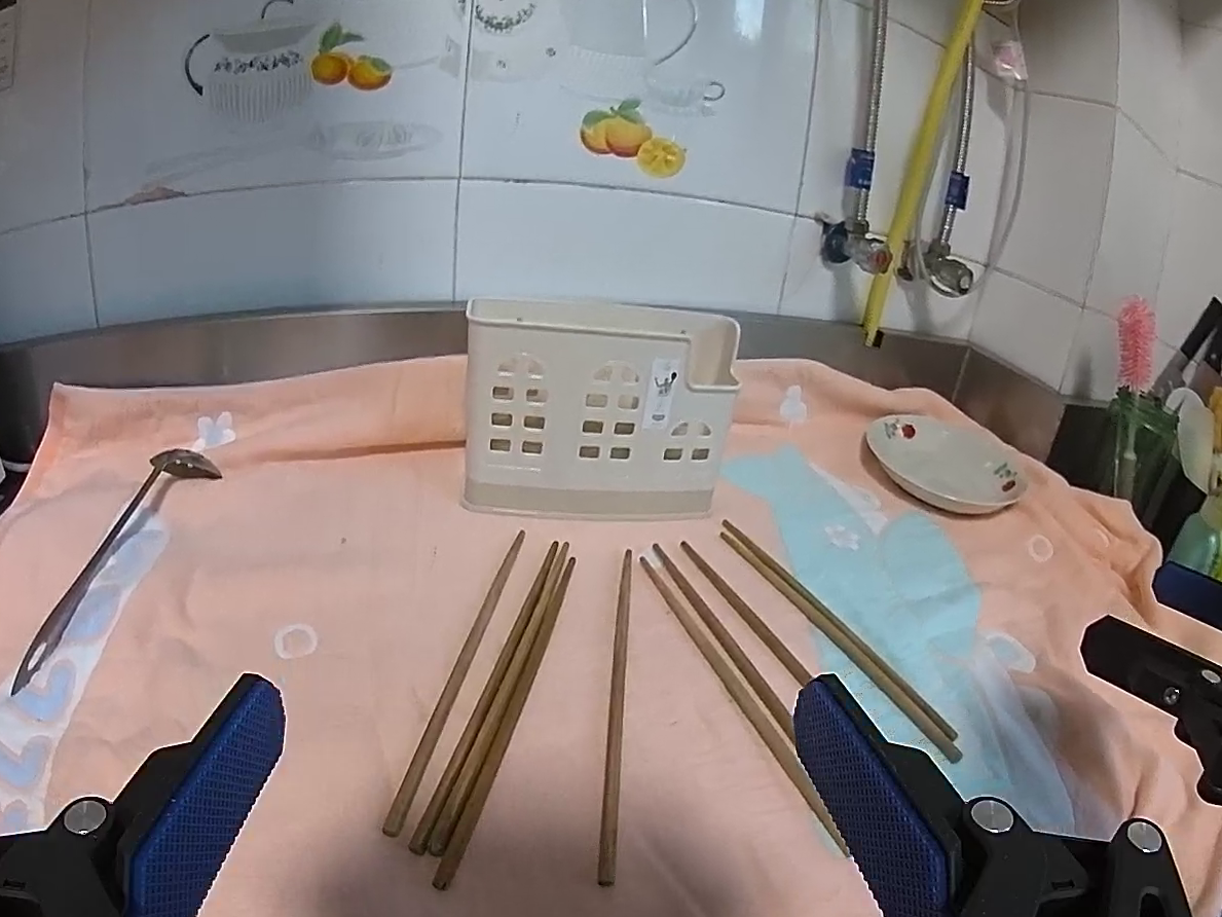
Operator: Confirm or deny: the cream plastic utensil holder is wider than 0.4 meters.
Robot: Nope
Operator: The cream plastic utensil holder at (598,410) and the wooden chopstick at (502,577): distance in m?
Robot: About 0.128 meters
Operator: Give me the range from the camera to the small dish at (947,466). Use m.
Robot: About 0.575 meters
